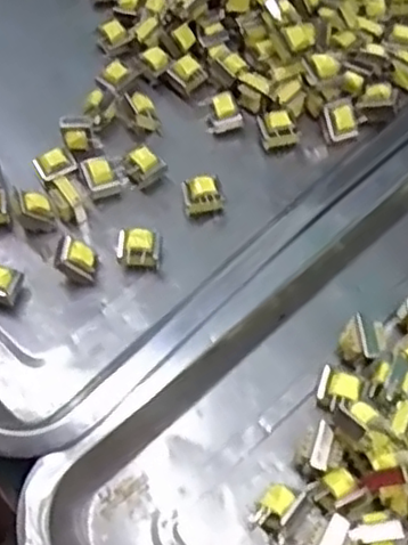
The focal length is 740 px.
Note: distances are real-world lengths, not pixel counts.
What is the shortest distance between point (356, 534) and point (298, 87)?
0.23 m

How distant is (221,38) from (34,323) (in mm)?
195

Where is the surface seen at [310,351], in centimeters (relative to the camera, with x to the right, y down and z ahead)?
(4.8, 3.6, 34.1)

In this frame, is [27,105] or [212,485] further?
[27,105]

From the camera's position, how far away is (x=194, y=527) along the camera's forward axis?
30.4cm

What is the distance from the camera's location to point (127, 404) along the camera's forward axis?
12.20 inches

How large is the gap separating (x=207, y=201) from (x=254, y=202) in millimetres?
27

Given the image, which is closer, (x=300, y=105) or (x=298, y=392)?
(x=298, y=392)

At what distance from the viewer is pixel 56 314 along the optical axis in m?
0.35

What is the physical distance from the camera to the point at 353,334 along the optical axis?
328mm

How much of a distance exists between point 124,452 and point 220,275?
0.296ft

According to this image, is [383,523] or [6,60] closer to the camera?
[383,523]

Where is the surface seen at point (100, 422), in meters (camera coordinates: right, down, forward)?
(-0.043, 0.062, 0.304)

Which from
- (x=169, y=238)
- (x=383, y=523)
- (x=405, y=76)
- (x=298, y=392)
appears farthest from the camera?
(x=405, y=76)

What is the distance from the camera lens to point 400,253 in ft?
1.22

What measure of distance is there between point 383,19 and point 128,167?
0.583 ft

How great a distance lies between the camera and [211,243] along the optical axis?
36.8cm

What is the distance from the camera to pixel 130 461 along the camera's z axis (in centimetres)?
31.1

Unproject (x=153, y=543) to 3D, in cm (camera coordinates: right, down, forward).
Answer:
(-2.1, 10.9, 29.8)

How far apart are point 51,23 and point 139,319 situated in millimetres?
205

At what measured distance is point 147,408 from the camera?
31.3 centimetres

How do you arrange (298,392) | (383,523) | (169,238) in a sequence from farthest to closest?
(169,238)
(298,392)
(383,523)

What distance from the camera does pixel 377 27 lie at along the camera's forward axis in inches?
16.73
